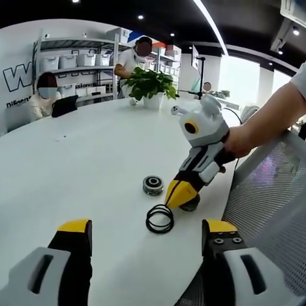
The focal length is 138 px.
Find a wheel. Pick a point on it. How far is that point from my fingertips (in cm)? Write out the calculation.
Where the fingertips would meet: pixel (156, 223), depth ≈ 11.6 cm
Wheel: pixel (153, 184), depth ≈ 26.7 cm
Ahead = object depth - fingertip depth = 26.7 - 11.6 = 15.1 cm
Right of the fingertips ≈ -0.1 cm
Down from the fingertips ≈ -0.8 cm
Straight-line distance = √(ahead² + right² + down²) = √(15.1² + (-0.1)² + (-0.8)²) = 15.1 cm
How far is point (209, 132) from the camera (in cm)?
21.1
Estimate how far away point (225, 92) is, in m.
3.548
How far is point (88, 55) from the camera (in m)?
1.593
